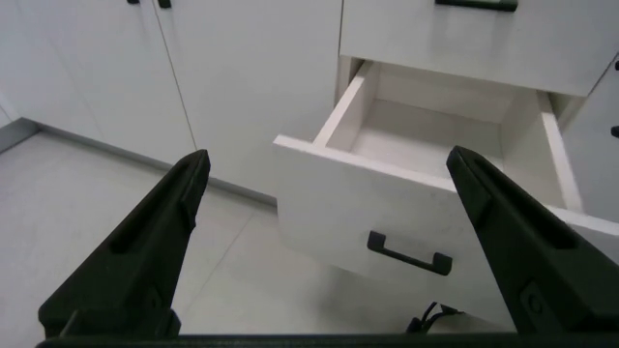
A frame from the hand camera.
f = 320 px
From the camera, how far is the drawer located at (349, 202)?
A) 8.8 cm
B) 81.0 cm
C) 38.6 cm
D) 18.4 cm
C
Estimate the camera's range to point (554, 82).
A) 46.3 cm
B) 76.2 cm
A
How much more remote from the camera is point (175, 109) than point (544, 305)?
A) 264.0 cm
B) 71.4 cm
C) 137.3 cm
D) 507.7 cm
B
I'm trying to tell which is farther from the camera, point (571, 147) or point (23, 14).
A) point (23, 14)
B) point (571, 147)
A
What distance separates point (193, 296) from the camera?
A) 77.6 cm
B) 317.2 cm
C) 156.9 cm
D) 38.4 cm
A
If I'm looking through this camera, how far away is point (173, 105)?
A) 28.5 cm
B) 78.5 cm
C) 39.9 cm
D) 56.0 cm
B
